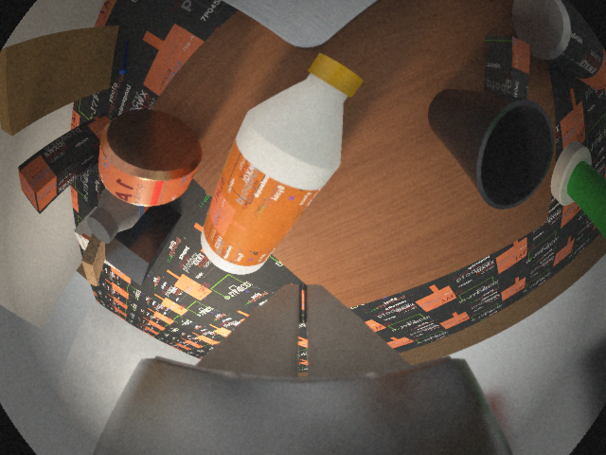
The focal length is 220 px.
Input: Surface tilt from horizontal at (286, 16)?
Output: About 0°.
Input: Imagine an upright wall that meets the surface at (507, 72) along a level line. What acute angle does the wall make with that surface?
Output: About 1°.
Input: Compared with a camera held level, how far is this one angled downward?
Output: About 48°.
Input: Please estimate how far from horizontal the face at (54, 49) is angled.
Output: About 90°.
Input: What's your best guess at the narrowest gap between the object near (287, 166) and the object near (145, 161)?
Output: About 2.0 centimeters.
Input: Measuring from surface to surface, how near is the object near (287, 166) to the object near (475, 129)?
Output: About 5.8 centimeters.
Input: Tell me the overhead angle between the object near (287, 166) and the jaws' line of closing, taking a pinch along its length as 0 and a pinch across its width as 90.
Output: About 59°.
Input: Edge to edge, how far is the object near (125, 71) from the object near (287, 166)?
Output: About 14.3 centimeters.
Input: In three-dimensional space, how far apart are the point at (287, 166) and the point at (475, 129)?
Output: About 10.0 centimeters.
